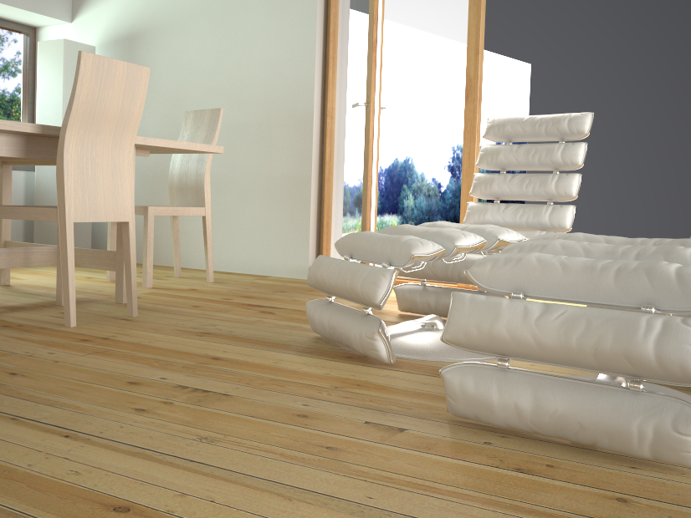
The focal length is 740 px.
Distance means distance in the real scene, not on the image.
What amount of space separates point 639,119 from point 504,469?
2893mm

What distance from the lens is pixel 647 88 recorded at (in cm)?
378

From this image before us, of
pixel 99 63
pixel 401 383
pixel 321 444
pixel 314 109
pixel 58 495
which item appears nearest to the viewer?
pixel 58 495

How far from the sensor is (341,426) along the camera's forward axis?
1670 millimetres

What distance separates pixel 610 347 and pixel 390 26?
23.8 m

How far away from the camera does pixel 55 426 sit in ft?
5.23

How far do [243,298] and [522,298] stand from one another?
7.21ft

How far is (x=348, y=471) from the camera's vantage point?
55.0 inches

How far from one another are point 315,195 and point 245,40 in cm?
114

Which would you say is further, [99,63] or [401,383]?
[99,63]

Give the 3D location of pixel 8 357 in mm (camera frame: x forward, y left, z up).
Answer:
(2227, 1010, -294)

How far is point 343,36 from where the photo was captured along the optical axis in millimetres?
4313

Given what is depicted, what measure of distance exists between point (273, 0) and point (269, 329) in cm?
266

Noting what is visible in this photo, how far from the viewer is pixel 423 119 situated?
25603 mm

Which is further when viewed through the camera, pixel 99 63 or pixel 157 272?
pixel 157 272

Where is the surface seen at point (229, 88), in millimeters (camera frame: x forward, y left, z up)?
(4870, 769, 1135)

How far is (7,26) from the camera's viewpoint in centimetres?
552

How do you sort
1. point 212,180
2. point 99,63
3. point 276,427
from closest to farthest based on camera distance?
point 276,427 < point 99,63 < point 212,180

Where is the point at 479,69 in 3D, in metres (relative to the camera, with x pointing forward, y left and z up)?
(4.19, -0.76, 1.08)

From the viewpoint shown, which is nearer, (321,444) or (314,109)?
(321,444)

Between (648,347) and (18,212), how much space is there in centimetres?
233

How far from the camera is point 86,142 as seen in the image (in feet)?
9.19

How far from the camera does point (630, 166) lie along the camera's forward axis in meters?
3.85
